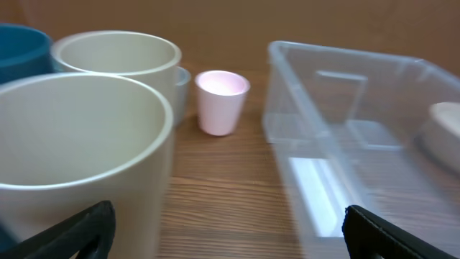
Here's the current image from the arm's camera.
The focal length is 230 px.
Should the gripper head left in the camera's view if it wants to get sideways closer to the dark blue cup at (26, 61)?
yes
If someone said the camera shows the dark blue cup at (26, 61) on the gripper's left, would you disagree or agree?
agree
